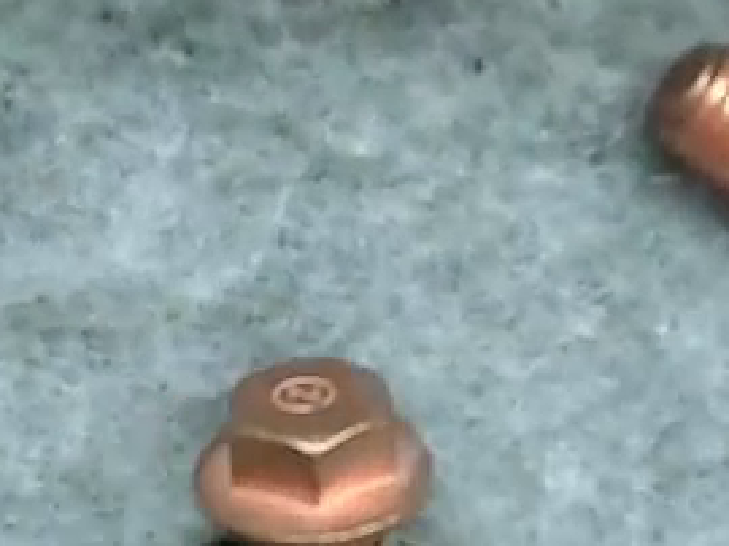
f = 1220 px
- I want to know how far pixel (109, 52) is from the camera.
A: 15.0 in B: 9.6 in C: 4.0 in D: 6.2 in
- C
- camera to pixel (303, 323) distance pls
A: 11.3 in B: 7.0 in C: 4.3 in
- C
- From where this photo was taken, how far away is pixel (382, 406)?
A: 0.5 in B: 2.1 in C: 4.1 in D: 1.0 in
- C
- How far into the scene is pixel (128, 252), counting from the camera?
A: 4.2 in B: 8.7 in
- A
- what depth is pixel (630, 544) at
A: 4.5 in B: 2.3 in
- A
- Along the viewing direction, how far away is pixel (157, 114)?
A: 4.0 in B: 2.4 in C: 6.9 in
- A
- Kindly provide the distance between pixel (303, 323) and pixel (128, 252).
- 0.7 in
